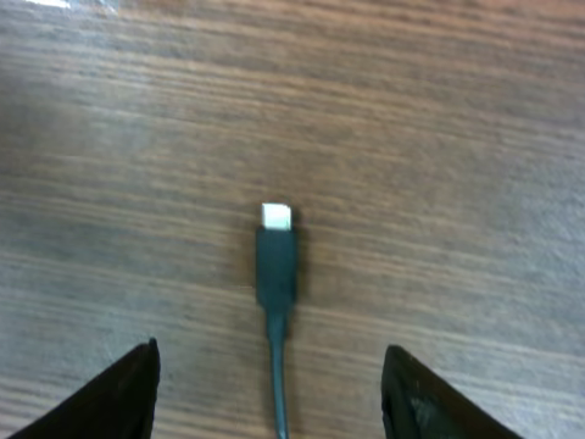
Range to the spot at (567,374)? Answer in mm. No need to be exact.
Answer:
The estimated depth of the spot at (567,374) from the camera is 124 mm.
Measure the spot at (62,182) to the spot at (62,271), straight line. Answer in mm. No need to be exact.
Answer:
Measured point to point, the spot at (62,182) and the spot at (62,271) are 28 mm apart.
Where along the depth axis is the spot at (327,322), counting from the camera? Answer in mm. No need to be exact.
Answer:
The estimated depth of the spot at (327,322) from the camera is 122 mm.
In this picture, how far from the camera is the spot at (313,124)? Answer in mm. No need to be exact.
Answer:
The distance from the camera to the spot at (313,124) is 110 mm.
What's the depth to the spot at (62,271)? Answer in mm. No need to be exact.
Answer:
The spot at (62,271) is at a depth of 120 mm.
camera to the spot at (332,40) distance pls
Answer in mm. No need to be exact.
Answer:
The spot at (332,40) has a depth from the camera of 105 mm.
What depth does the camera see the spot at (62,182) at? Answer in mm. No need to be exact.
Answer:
In camera coordinates, the spot at (62,182) has a depth of 114 mm.
